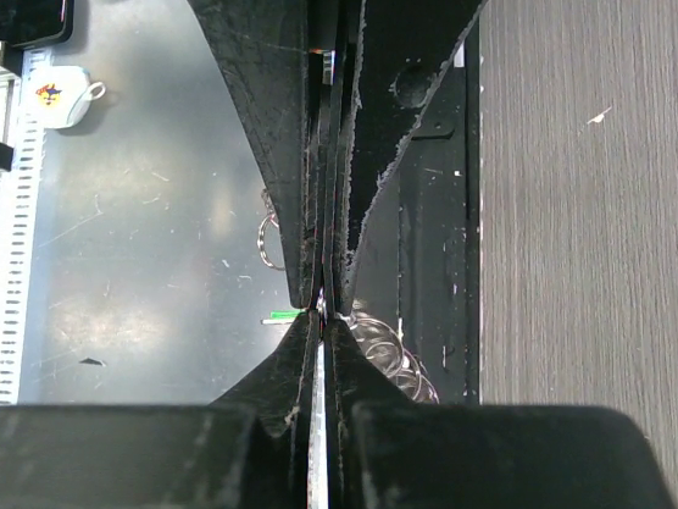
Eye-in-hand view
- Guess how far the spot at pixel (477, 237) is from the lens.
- 42.6 cm.
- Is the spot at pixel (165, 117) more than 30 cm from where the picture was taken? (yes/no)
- Yes.
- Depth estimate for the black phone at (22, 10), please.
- 54.5 cm.
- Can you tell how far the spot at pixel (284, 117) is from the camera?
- 9.2 cm.
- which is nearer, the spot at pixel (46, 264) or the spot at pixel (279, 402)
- The spot at pixel (279, 402).
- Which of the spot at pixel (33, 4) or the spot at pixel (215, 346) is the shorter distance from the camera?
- The spot at pixel (215, 346).
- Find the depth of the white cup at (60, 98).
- 50.2 cm.
